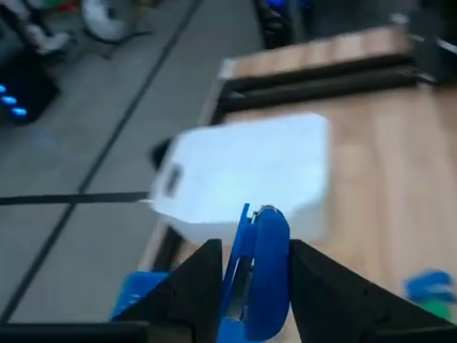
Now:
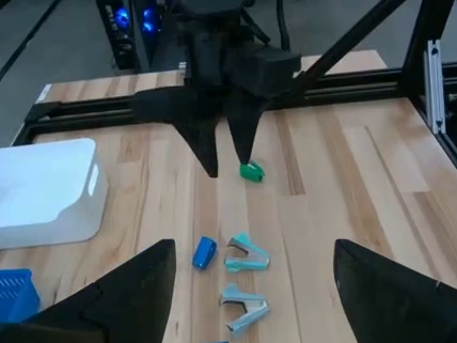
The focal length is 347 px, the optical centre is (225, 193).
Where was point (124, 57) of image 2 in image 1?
[274, 36]
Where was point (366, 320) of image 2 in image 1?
on the gripper
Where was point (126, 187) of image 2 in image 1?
[353, 176]
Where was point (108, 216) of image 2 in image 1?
[335, 213]
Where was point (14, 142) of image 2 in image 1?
[207, 122]
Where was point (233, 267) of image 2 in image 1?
out of view
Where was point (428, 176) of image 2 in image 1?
out of view
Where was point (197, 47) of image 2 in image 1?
out of view
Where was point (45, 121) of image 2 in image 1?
[238, 97]
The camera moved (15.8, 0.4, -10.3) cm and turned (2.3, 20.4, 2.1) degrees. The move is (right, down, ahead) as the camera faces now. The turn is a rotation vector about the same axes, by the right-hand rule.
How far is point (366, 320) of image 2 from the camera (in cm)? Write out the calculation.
In image 1: it moves with the camera, so can't triangulate
Depth by eye: about 8.7 cm
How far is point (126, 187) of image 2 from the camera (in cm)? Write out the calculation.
In image 1: (353, 176)
Lens distortion: small
Without the rotation = (353, 176) rotated by (-2.3, -20.4, -2.1) degrees = (224, 189)
Disparity in x = 224 - 126 = 98 px
Pixels from centre = 224 - 225 = -1 px
Depth = (focal length * move right - pixels from centre * move ahead) / disparity = (347 * 15.8 - (-1) * (-10.3)) / 98 = (5482.6 - 10.3) / 98 = 5472.3 / 98 = 55.8 cm
